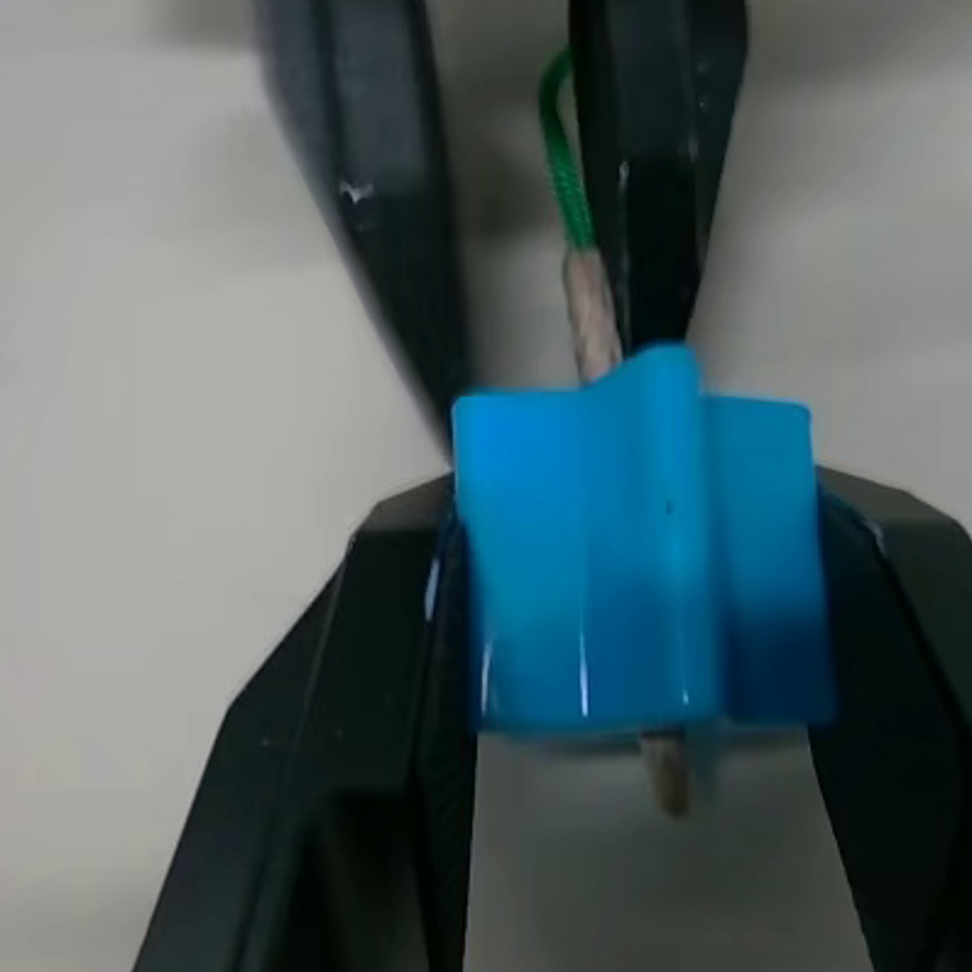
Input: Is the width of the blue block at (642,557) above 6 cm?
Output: no
